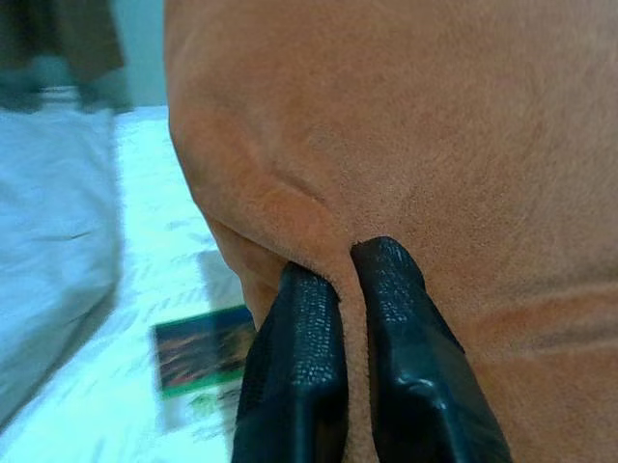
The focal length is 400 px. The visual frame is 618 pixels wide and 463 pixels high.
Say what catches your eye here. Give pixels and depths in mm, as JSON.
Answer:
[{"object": "fabric", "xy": [347, 281], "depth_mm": 71}, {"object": "small printed card", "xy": [198, 357], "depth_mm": 409}]

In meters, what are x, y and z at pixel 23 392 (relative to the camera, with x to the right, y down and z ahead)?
(-0.240, 0.135, 0.328)

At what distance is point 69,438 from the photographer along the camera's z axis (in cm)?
33.2

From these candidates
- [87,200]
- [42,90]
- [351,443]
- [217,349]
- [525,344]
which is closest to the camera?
[351,443]

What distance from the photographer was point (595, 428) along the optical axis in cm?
8.6

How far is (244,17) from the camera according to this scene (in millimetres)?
133

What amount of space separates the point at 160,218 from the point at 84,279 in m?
0.166

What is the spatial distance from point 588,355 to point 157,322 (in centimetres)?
42.7

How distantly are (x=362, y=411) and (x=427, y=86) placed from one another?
0.089m

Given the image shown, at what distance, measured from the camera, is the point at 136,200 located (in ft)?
2.048

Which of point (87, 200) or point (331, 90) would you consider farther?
point (87, 200)

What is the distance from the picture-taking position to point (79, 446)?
0.328 m

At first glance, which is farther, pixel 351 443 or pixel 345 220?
pixel 345 220

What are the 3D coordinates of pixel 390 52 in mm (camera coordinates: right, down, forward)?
(24, -53, 115)

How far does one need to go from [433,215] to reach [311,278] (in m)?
0.045

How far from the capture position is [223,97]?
119 millimetres

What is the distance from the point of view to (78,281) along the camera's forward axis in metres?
0.448

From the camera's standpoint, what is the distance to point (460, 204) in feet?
0.334
